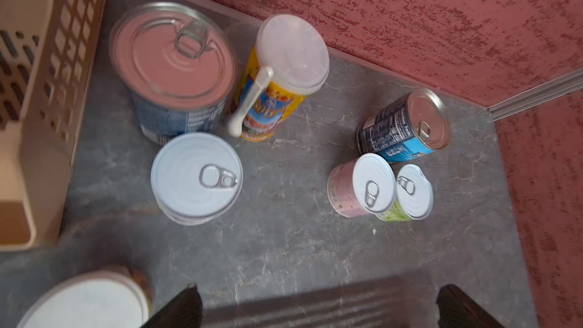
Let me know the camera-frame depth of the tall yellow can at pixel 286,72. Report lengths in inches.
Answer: roughly 7.8 in
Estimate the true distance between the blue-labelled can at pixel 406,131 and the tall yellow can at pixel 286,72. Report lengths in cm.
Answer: roughly 18.8 cm
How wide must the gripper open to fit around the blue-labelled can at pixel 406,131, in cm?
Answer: roughly 7.8 cm
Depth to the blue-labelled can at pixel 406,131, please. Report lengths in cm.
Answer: roughly 32.0 cm
